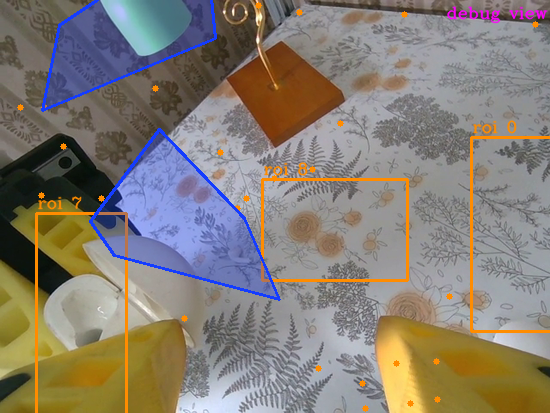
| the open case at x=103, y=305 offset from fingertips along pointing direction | 1.2 centimetres |
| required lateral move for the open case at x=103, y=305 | left |
